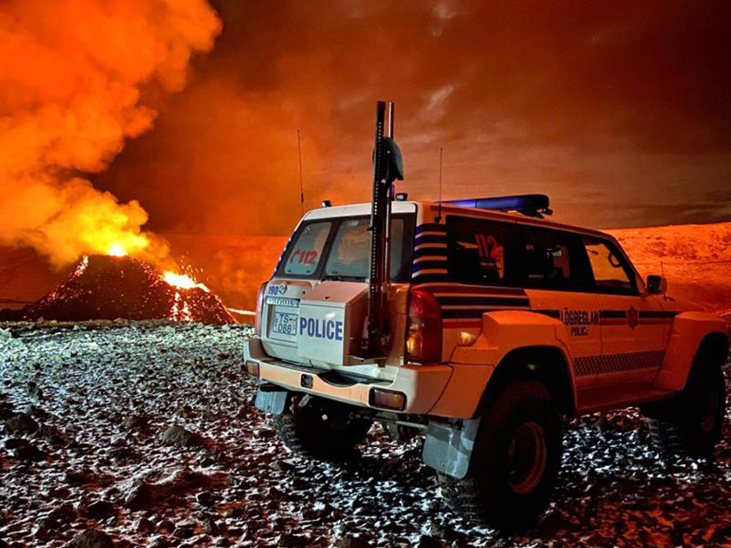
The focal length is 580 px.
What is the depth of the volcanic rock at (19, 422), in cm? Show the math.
Edges: (4, 424), (38, 424)
Actual size ≈ 36.1 cm
Size in the image = 38 − 4 = 34 px
Distance from the camera = focal length × actual size / size in the image = 580 × 36.1 / 34 = 615.8 cm
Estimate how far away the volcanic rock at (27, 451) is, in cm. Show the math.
Edges: (7, 439), (39, 460)
Actual size ≈ 35.0 cm
Size in the image = √((39 − 7)² + (460 − 439)²) = 38 px
Distance from the camera = focal length × actual size / size in the image = 580 × 35.0 / 38 = 534.2 cm
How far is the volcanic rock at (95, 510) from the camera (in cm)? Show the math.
Edges: (78, 512), (116, 509)
Actual size ≈ 26.8 cm
Size in the image = √((116 − 78)² + (512 − 509)²) = 38 px
Distance from the camera = focal length × actual size / size in the image = 580 × 26.8 / 38 = 409.1 cm
